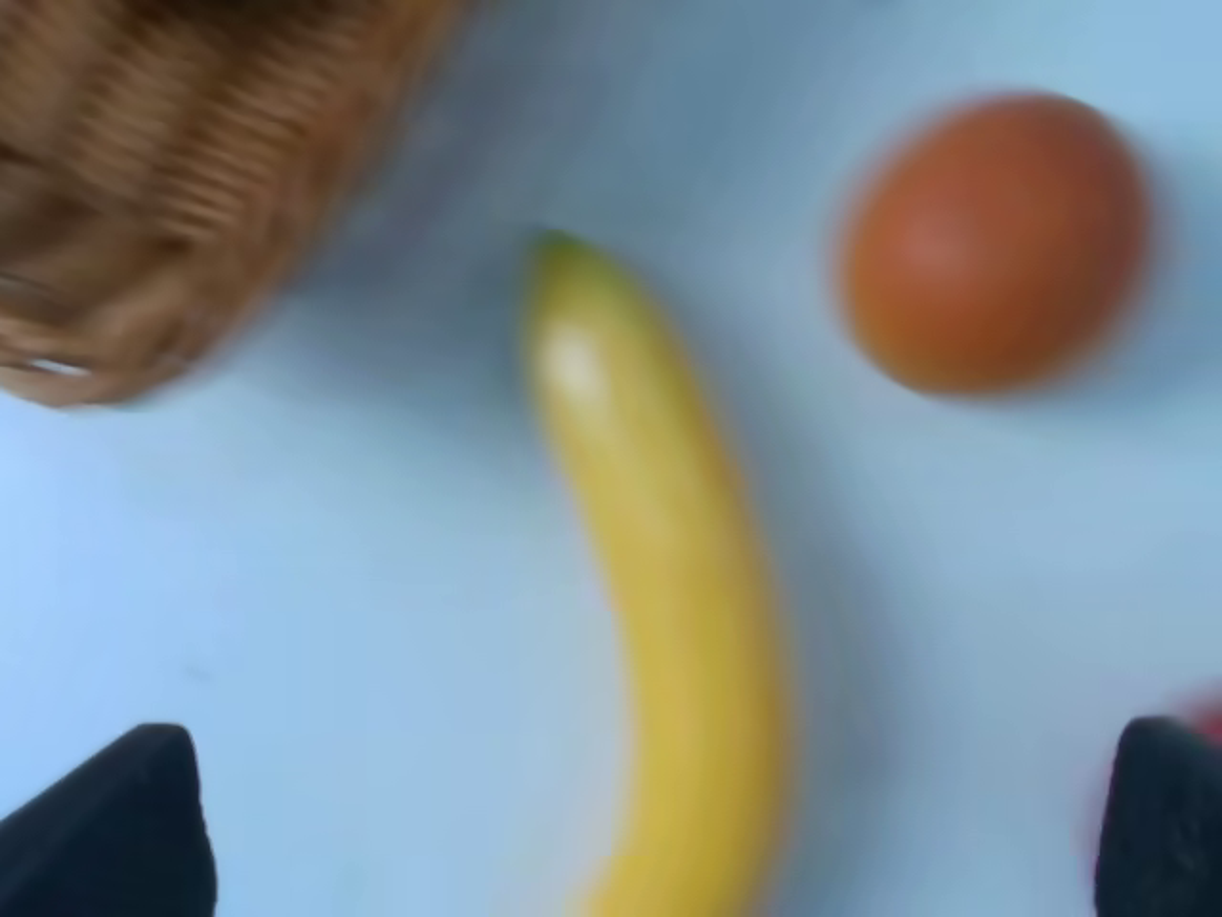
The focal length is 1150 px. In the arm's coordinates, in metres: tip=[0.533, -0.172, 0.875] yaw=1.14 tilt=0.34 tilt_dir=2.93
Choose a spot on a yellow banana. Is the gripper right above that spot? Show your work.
Yellow banana: pixel (659, 575)
Going straight down, the gripper lands at: (676, 573)
Gap right in the picture ≈ -0.004 m
Gap up in the picture ≈ -0.001 m
Picture right, in the arm's axes = (cos(yaw), sin(yaw)) = (cos(1.14), sin(1.14)) = (0.418, 0.909)
Picture up, in the arm's axes = (-sin(yaw), cos(yaw)) = (-0.909, 0.418)
Move = gap right × picture right + gap up × picture up = -0.004 × (0.418, 0.909) + (-0.001) × (-0.909, 0.418) = (-0.001, -0.004) m
Target = tip + move = (0.533, -0.172) + (-0.001, -0.004) = (0.532, -0.176) m
Distance to move = √((-0.001)² + (-0.004)²) = 0.004 m
Lined up (within 0.02 m)? 0.004 < 0.02, so yes
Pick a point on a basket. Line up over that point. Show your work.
Basket: pixel (174, 172)
Going straight down, the gripper lands at: (676, 573)
Gap right in the picture ≈ -0.116 m
Gap up in the picture ≈ 0.090 m
Picture right, in the arm's axes = (cos(yaw), sin(yaw)) = (cos(1.14), sin(1.14)) = (0.418, 0.909)
Picture up, in the arm's axes = (-sin(yaw), cos(yaw)) = (-0.909, 0.418)
Move = gap right × picture right + gap up × picture up = -0.116 × (0.418, 0.909) + 0.090 × (-0.909, 0.418) = (-0.130, -0.068) m
Target = tip + move = (0.533, -0.172) + (-0.130, -0.068) = (0.403, -0.240) m
Distance to move = √((-0.130)² + (-0.068)²) = 0.147 m
Already lined up (within 0.02 m)? 0.147 ≥ 0.02, so no
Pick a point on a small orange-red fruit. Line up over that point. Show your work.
Small orange-red fruit: pixel (991, 237)
Going straight down, the gripper lands at: (676, 573)
Gap right in the picture ≈ 0.060 m
Gap up in the picture ≈ 0.066 m
Picture right, in the arm's axes = (cos(yaw), sin(yaw)) = (cos(1.14), sin(1.14)) = (0.418, 0.909)
Picture up, in the arm's axes = (-sin(yaw), cos(yaw)) = (-0.909, 0.418)
Move = gap right × picture right + gap up × picture up = 0.060 × (0.418, 0.909) + 0.066 × (-0.909, 0.418) = (-0.035, 0.082) m
Target = tip + move = (0.533, -0.172) + (-0.035, 0.082) = (0.498, -0.090) m
Distance to move = √((-0.035)² + 0.082²) = 0.089 m
Already lined up (within 0.02 m)? 0.089 ≥ 0.02, so no
